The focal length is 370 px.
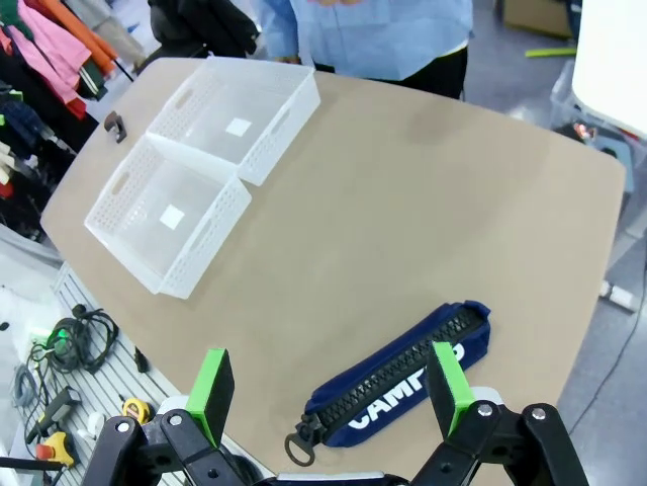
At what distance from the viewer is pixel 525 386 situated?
354 millimetres

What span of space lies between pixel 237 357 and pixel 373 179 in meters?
0.315

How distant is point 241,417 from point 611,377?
1.301 metres

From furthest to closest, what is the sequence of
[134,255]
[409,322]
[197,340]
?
[134,255]
[197,340]
[409,322]

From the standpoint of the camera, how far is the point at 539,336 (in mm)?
368

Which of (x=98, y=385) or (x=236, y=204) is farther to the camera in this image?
(x=98, y=385)

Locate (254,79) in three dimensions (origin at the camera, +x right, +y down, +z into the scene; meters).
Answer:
(-0.135, -0.332, 0.659)

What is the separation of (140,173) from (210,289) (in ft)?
1.028

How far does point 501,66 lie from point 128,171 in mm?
1861

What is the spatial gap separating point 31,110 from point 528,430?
1.991m

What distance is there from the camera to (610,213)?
0.385m

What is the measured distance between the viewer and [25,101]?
122.7cm

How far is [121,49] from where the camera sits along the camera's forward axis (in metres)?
2.666

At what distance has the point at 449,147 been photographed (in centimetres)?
50.0

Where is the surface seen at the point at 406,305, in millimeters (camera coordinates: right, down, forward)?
(101, 67, 436)

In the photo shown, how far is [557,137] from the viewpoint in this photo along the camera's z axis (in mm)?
449

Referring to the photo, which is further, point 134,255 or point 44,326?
point 44,326

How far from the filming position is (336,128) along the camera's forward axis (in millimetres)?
581

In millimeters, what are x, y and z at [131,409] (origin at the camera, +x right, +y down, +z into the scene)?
(-377, 314, 609)

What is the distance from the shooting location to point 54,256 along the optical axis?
76.46 inches

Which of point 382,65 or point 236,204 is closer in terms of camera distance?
point 236,204

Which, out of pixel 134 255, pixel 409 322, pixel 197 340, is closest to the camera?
pixel 409 322

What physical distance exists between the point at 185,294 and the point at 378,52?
54.1 cm
